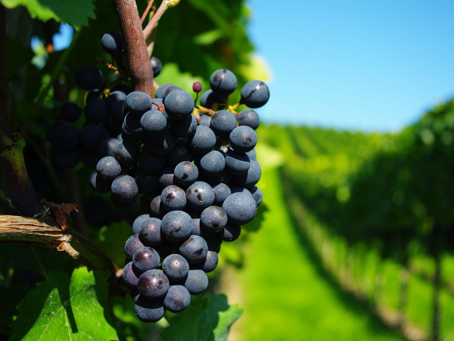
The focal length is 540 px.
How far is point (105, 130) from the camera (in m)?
0.281
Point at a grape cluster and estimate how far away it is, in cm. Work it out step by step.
Position in the image: (169, 176)
Edge pixels: (116, 32), (187, 305)
Apparent size = sqrt((187 - 116)**2 + (305 - 32)**2) = 282 px
True size ~ 13.8 cm
Distance from the camera = focal length * true size / apparent size = 540 * 13.8 / 282 = 26.4 cm
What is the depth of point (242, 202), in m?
0.263
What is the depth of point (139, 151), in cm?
27.0
